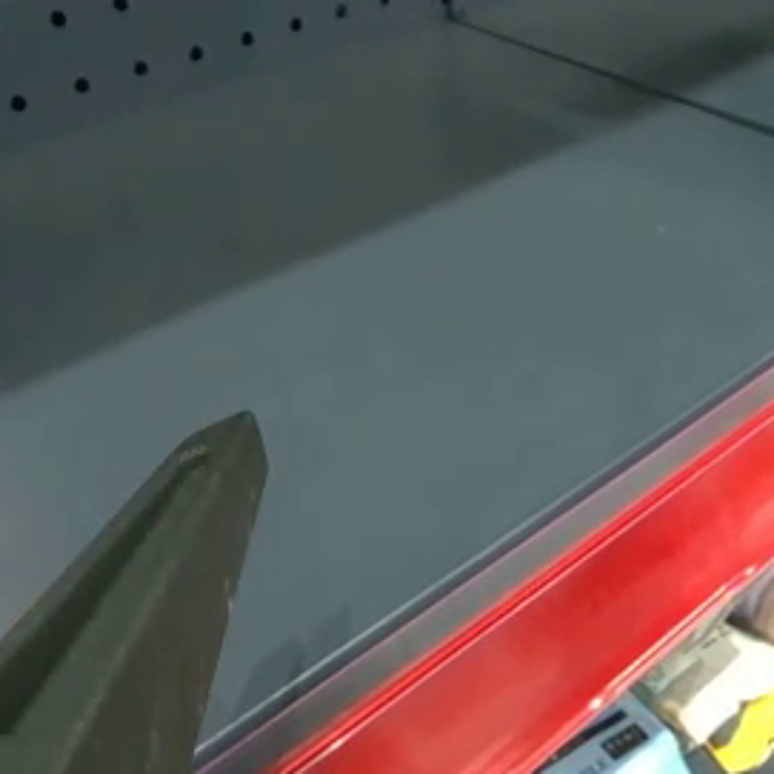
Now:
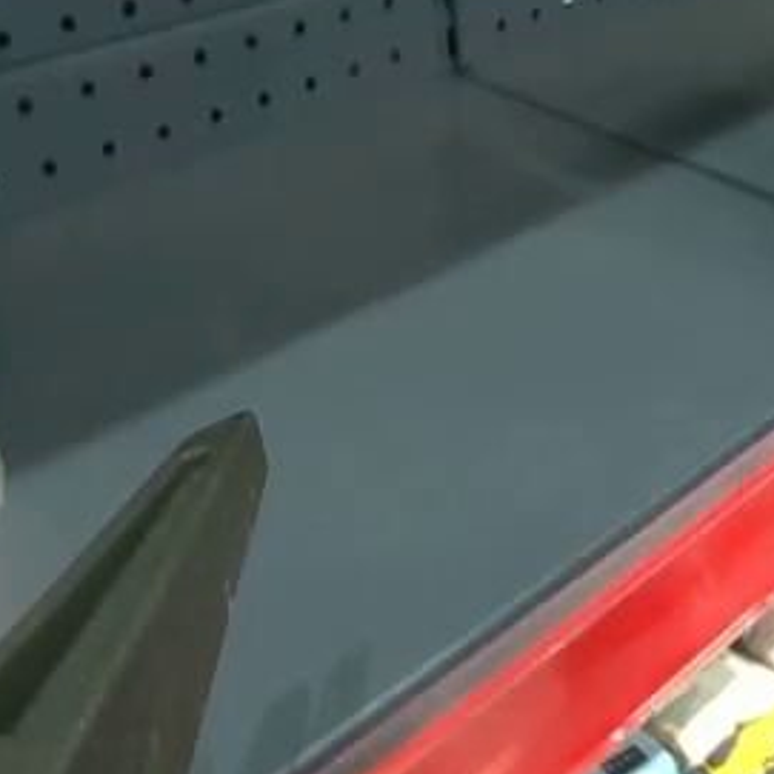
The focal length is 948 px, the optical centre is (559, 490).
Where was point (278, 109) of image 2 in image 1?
[261, 49]
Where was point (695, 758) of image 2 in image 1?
[697, 737]
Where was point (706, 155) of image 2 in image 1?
[713, 95]
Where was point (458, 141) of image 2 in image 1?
[450, 82]
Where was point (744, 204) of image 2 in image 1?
[751, 141]
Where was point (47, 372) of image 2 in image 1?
[8, 307]
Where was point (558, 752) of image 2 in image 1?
[554, 700]
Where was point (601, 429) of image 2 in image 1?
[601, 361]
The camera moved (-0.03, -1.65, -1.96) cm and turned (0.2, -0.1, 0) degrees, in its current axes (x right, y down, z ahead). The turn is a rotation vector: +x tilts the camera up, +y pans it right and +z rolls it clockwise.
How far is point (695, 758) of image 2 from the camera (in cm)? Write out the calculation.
Match in image 1: (697, 737)
Lens distortion: small
With the camera's turn undone = (697, 737) rotated by (-0.2, 0.1, 0) degrees = (699, 741)
Shift in y = 741 − 758 = -17 px
Pixels from centre = 741 − 490 = 251 px
Depth = (focal length × move down − pixels from centre × move ahead) / shift = (948 × (-1.65) − 251 × (-1.96)) / (-17) = (-1564.2 − (-491.96)) / (-17) = -1072.24 / (-17) = 63.1 cm
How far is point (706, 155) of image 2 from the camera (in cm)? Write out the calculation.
Match in image 1: (713, 95)
Lens distortion: small
With the camera's turn undone = (713, 95) rotated by (-0.2, 0.1, 0) degrees = (714, 99)
Shift in y = 99 − 155 = -56 px
Pixels from centre = 99 − 490 = -391 px
Depth = (focal length × move down − pixels from centre × move ahead) / shift = (948 × (-1.65) − (-391) × (-1.96)) / (-56) = (-1564.2 − 766.36) / (-56) = -2330.56 / (-56) = 41.6 cm
